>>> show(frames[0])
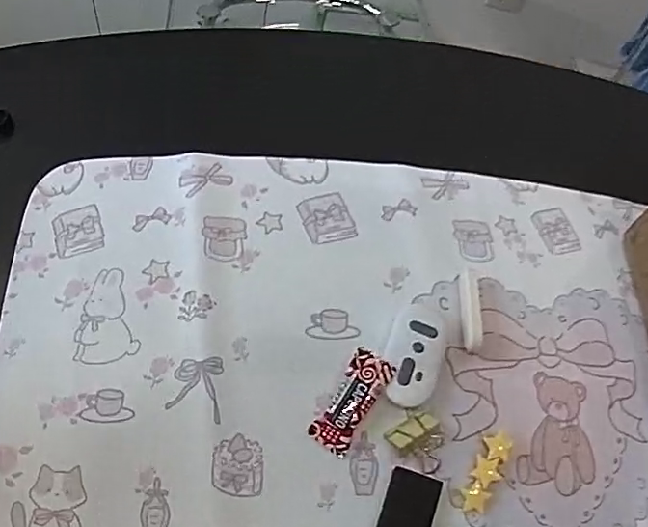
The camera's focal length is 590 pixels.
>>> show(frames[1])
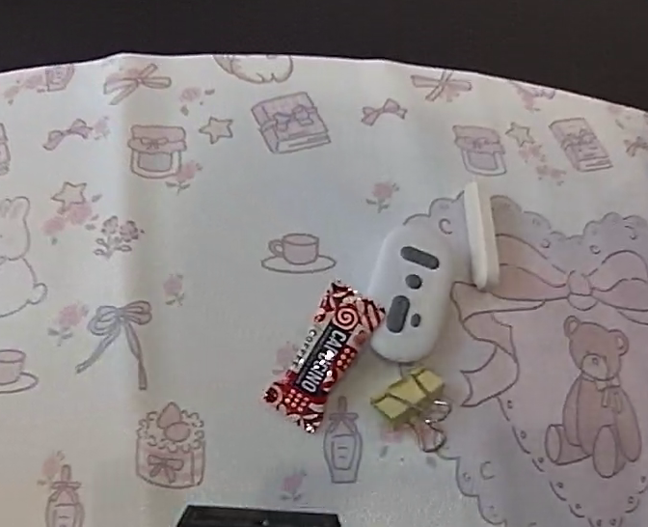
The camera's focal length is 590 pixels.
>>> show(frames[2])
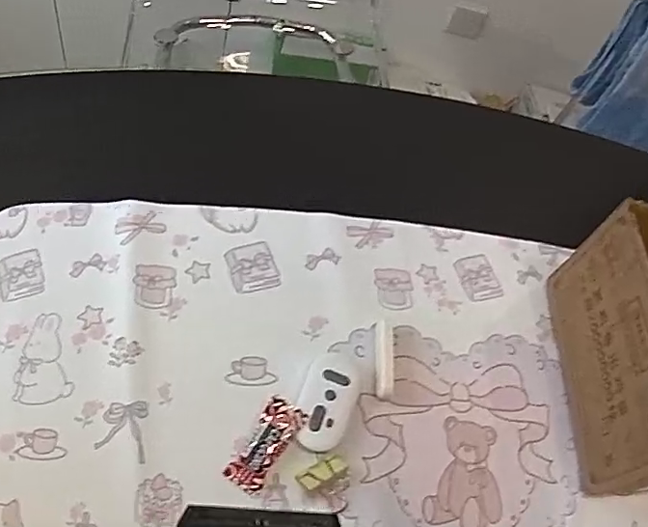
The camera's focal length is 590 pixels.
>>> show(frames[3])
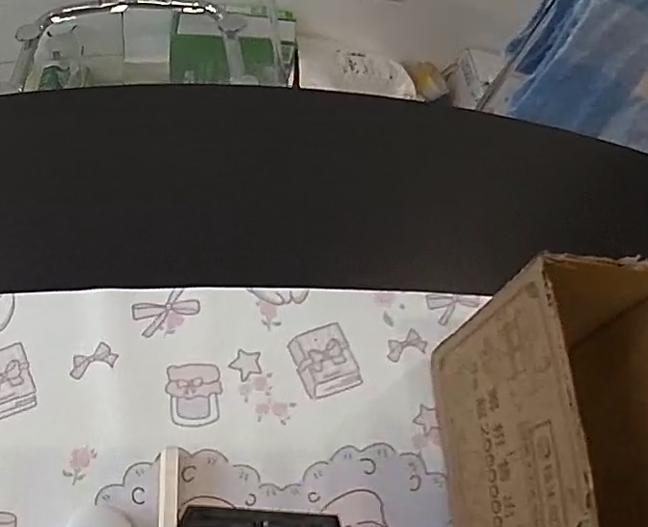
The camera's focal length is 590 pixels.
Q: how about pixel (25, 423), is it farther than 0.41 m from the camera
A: No.
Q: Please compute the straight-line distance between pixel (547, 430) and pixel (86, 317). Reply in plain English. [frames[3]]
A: The distance separating pixel (547, 430) and pixel (86, 317) is roughly 0.257 m.
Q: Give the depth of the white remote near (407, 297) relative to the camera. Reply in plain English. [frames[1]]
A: The distance from the camera to the white remote near (407, 297) is 0.279 m.
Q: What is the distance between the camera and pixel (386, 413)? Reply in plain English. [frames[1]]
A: The image puts pixel (386, 413) at a depth of 0.258 m.
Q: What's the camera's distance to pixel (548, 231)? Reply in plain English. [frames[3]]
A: Pixel (548, 231) sits 0.449 m from the camera.
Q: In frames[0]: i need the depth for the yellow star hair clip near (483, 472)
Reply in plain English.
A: The z-distance from the camera to the yellow star hair clip near (483, 472) is 0.350 m.
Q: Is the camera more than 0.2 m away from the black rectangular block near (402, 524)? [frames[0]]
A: Yes.
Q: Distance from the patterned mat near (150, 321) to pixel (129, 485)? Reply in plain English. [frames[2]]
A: Pixel (129, 485) and the patterned mat near (150, 321) are 0.120 m apart.
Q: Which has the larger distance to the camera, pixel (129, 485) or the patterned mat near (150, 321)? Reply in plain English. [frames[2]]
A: Checking pixel (129, 485) against the patterned mat near (150, 321), the farther from the camera turns out to be the patterned mat near (150, 321).
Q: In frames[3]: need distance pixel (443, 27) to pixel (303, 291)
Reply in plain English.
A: Going straight from pixel (443, 27) to pixel (303, 291) covers 1.154 m.
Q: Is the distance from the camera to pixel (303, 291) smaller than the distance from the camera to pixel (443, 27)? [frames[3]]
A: Yes.
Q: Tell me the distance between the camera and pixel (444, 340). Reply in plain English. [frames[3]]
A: From the look of it, pixel (444, 340) is 0.345 m from the camera.
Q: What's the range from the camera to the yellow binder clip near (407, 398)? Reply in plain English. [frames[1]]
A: The estimated depth of the yellow binder clip near (407, 398) from the camera is 0.262 m.
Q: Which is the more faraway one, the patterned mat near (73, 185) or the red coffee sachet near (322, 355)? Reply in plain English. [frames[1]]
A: Comparing the patterned mat near (73, 185) with the red coffee sachet near (322, 355), the object at greater depth is the patterned mat.
